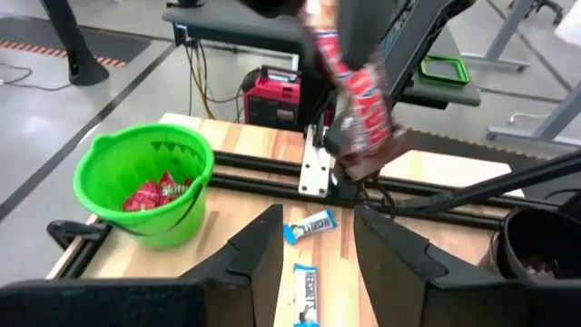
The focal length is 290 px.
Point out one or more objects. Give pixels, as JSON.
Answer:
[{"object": "wrapper", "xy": [369, 136]}, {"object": "dark brown candy", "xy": [364, 118]}]

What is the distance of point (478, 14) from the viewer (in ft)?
11.59

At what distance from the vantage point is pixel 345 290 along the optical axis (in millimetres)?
420

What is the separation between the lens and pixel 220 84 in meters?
2.29

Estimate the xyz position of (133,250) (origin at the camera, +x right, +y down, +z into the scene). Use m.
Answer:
(-0.238, 0.125, 0.436)

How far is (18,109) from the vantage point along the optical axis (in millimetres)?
1900

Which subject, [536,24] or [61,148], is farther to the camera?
[536,24]

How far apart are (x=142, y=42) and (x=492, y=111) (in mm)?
3040

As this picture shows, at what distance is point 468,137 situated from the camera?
2065 millimetres

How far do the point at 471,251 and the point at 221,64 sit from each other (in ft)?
7.95

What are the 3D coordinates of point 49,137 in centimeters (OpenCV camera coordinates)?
(-146.7, -17.3, 175.1)

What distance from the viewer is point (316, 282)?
1.392ft

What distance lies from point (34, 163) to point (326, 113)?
1749mm

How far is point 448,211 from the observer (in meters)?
0.51

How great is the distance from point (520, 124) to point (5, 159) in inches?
133.13

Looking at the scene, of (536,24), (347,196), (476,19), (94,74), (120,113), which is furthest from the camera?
(536,24)

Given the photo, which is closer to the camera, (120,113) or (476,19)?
(120,113)

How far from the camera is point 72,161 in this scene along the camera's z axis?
1.64 m
